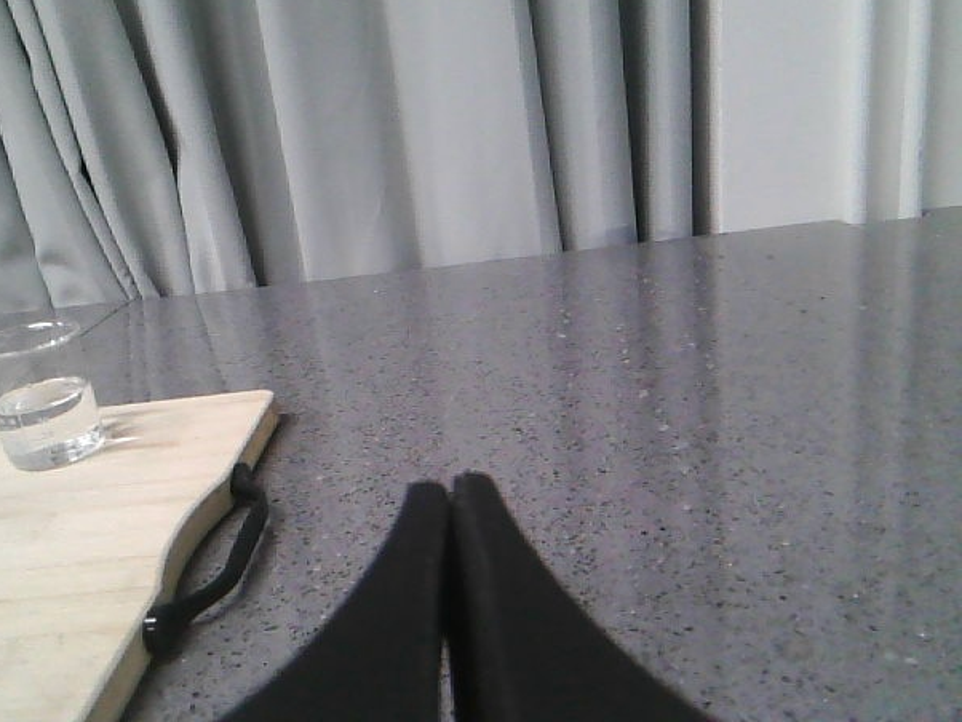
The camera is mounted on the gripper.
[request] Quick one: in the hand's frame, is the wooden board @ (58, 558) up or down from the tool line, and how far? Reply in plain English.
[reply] Jog 119mm down.
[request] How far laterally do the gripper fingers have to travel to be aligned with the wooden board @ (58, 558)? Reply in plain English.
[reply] Best guess: 150mm to the left.
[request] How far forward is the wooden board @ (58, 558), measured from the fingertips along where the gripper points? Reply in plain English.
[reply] 153mm.
